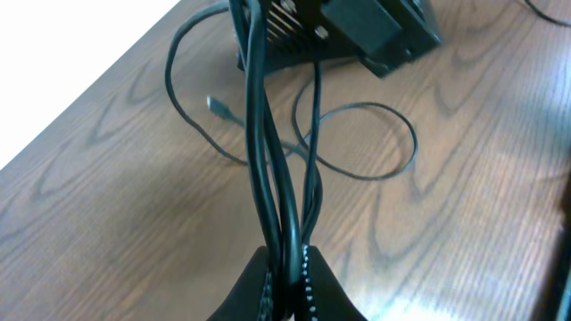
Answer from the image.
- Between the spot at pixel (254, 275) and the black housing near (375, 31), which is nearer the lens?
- I'd say the spot at pixel (254, 275).
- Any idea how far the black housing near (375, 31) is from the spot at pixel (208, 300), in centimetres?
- About 34.8 centimetres apart.
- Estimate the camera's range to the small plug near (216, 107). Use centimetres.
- Looks like 46.1 centimetres.
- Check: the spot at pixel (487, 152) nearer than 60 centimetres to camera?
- yes
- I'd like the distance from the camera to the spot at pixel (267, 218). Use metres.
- The depth is 0.086 metres.
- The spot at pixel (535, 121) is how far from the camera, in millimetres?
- Looks like 397 millimetres.
